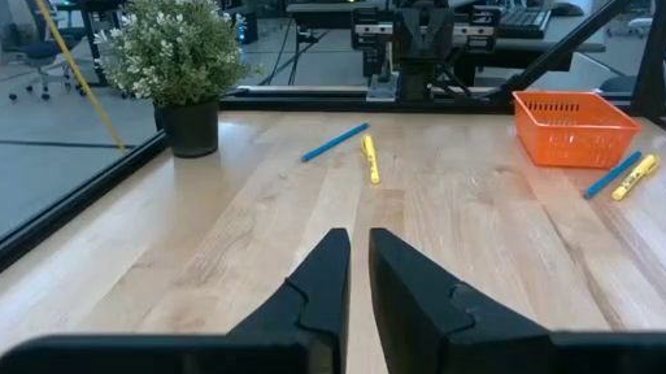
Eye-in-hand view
Taking 20 centimetres as the threshold, is the surface at (493, 12) beyond it from the camera?
Options: Yes | No
Yes
How far is it from the surface at (316, 26) over to the surface at (493, 12)?
Options: 46 centimetres | 191 centimetres | 119 centimetres | 74 centimetres
74 centimetres
the camera and the surface at (109, 282) less than 70 centimetres apart?
Options: No | Yes
Yes
What's the distance between the surface at (503, 247) and the surface at (534, 242)?
Options: 2 centimetres | 3 centimetres
3 centimetres
